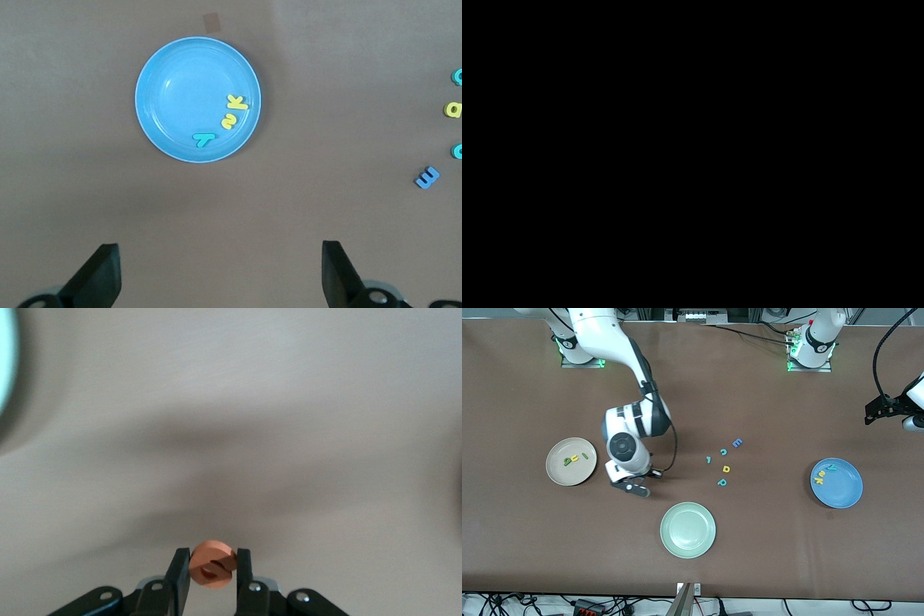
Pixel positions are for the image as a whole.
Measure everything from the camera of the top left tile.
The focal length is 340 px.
Distance of the blue plate seen at (196, 99) from the gripper fingertips?
A: 40.7 cm B: 84.4 cm
Answer: A
